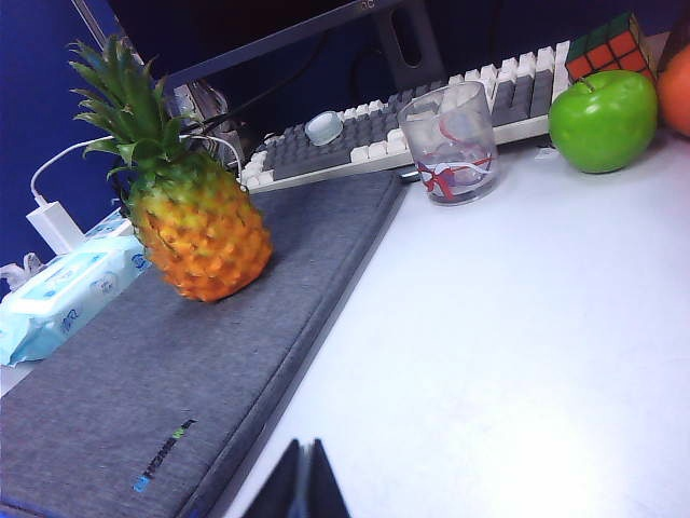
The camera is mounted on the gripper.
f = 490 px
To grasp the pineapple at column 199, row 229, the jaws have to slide left.
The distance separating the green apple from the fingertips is three hundred seventy-eight millimetres.
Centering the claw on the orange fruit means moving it two hundred forty-nine millimetres right and one millimetre up.
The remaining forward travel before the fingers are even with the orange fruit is three hundred thirty-four millimetres.
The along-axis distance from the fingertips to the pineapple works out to two hundred ninety-one millimetres.
